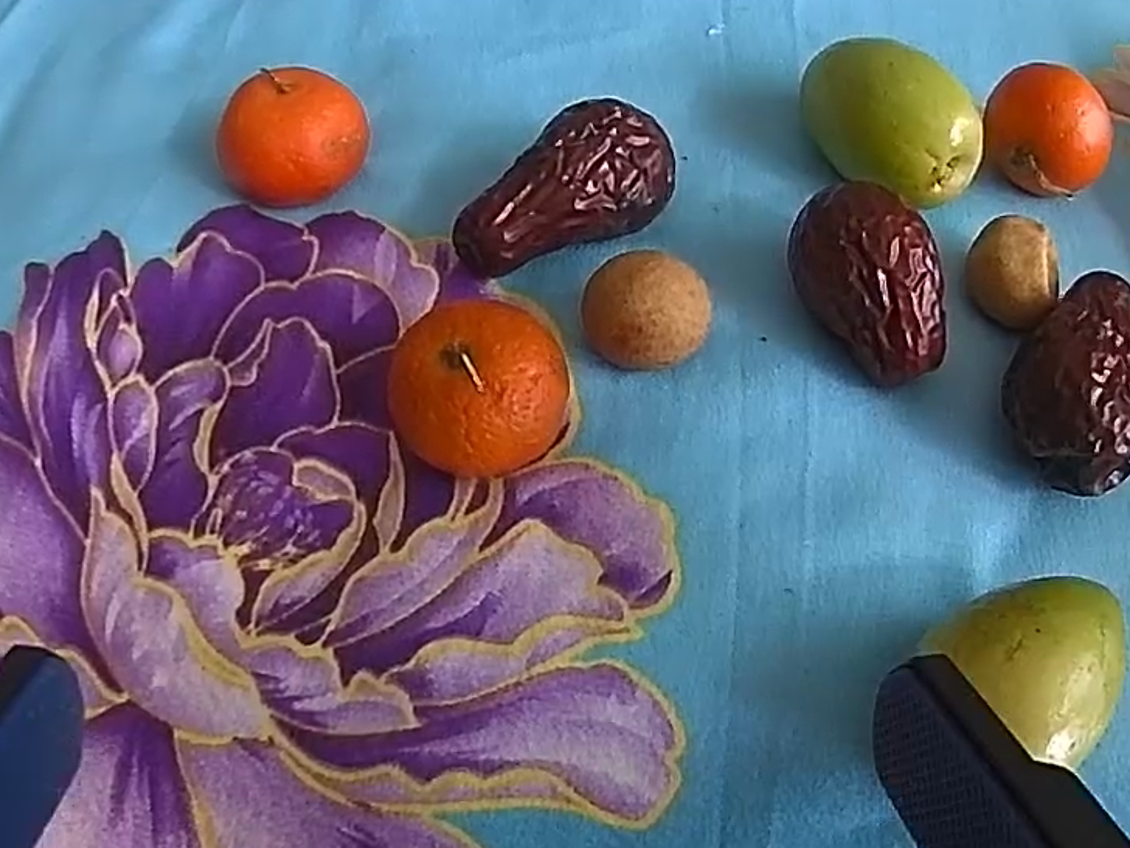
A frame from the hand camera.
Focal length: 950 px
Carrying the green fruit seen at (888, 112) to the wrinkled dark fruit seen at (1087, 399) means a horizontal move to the right in the frame.
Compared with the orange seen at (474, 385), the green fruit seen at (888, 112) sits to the right in the photo.
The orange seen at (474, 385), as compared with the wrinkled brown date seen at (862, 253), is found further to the left in the image.
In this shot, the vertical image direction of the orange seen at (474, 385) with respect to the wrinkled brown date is down.
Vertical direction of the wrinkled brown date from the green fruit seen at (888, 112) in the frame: down
